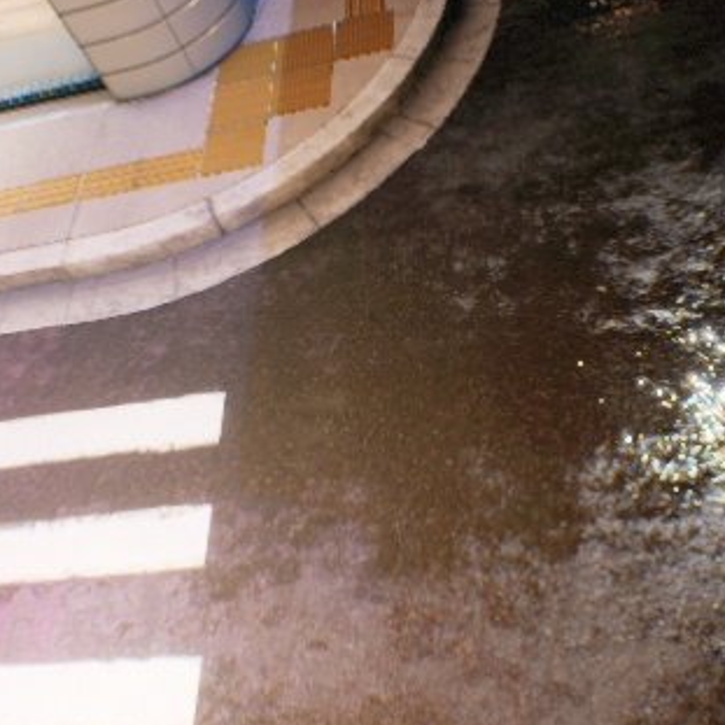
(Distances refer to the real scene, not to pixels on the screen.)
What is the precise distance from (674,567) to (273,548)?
2.01m

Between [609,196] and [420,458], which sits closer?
[420,458]

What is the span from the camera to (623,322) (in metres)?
4.16

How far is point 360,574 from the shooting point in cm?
386

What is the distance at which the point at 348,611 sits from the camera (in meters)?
3.78

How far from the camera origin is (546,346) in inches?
166

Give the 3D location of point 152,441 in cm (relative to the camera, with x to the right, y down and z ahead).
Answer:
(-127, 47, 463)

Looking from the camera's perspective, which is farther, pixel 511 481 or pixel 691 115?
pixel 691 115

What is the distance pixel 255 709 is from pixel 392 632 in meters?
0.74

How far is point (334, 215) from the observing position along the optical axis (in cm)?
517

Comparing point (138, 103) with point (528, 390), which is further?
point (138, 103)

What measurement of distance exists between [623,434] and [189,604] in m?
2.43

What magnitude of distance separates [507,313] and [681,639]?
1.94 metres

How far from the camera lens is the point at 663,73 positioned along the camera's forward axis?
5.03 m

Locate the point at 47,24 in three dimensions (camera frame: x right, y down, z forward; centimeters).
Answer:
(-308, -334, 727)

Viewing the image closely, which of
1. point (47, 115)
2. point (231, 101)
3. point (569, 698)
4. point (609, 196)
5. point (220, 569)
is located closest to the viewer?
point (569, 698)

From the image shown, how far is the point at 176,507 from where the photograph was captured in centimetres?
436

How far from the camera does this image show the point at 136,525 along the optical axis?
14.3 feet

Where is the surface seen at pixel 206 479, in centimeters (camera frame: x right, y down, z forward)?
(-89, 66, 439)

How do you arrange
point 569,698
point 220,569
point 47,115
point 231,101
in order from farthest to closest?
point 47,115
point 231,101
point 220,569
point 569,698

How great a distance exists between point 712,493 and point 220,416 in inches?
109

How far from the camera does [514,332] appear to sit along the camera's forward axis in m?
4.32

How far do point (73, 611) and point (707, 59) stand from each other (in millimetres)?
5321
